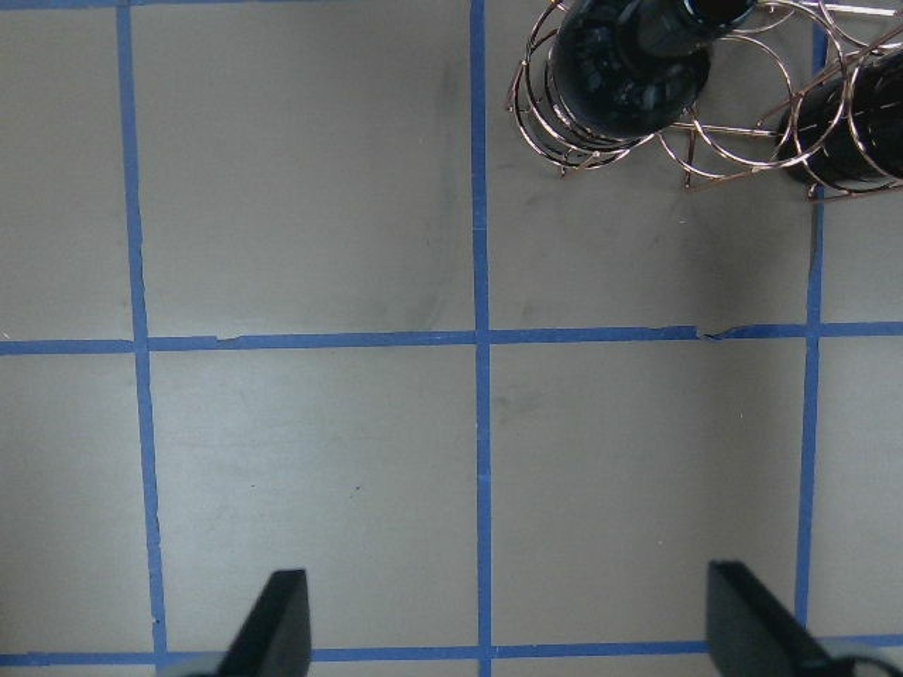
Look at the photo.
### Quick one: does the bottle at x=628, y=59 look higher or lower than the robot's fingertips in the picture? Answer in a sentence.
The bottle at x=628, y=59 is higher in the picture.

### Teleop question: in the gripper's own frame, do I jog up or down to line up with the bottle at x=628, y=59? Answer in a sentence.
The gripper should go up.

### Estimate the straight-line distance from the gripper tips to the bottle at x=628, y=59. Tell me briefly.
21.2 cm.

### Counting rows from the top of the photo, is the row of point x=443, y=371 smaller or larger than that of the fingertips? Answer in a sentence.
The row number is smaller for point x=443, y=371.

